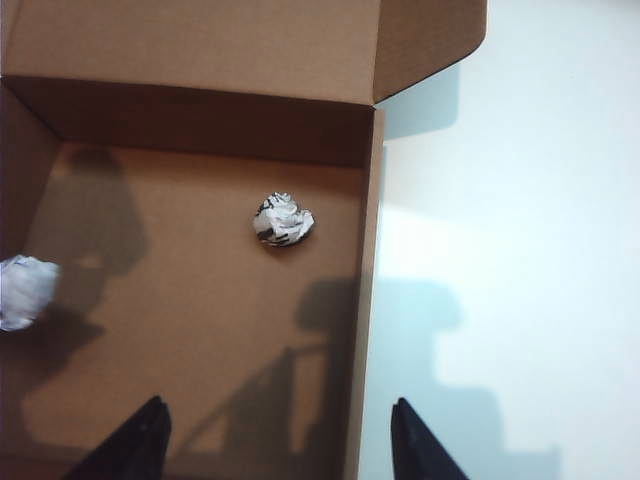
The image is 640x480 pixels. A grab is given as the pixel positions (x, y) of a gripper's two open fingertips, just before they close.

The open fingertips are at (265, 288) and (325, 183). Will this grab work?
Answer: No

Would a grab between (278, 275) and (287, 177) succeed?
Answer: Yes

